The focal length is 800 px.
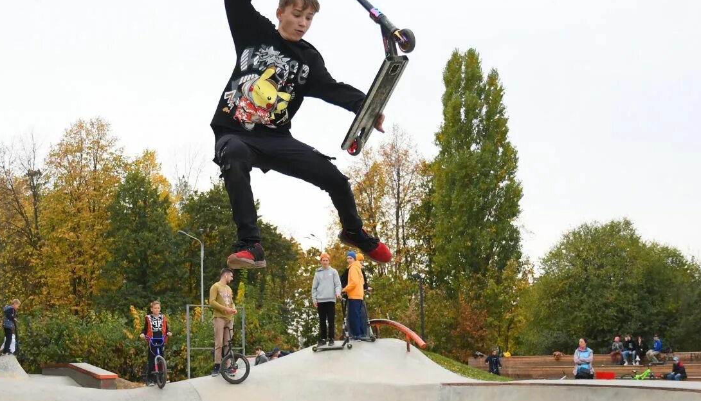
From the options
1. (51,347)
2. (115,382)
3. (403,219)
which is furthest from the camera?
(403,219)

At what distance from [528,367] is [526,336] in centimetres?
1788

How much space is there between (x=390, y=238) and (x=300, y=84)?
154 feet

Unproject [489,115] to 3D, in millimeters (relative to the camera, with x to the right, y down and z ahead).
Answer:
(8030, -4918, 46943)

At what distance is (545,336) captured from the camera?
51.1 m

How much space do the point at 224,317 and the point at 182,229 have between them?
4491 centimetres

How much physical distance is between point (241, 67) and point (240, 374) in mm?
6172

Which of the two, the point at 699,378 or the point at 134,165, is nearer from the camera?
the point at 699,378

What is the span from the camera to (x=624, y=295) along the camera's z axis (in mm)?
51289

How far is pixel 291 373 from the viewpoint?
1180 centimetres

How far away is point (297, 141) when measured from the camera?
6.19 meters

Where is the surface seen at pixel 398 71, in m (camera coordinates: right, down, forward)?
(0.36, -0.98, 6.09)

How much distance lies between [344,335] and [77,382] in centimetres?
1422

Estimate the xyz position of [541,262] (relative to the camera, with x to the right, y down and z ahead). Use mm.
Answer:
(13146, 4299, 56121)

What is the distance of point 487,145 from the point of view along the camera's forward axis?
45955 mm

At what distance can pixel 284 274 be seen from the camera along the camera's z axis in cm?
6115

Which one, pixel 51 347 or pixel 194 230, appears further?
pixel 194 230

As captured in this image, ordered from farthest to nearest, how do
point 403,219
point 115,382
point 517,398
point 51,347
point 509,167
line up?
1. point 403,219
2. point 509,167
3. point 51,347
4. point 115,382
5. point 517,398

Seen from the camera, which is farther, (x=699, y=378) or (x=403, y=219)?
(x=403, y=219)

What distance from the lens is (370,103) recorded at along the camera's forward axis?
628 cm

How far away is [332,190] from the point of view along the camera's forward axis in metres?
6.19

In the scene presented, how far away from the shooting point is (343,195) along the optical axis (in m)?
6.22

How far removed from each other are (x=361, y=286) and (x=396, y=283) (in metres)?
28.9
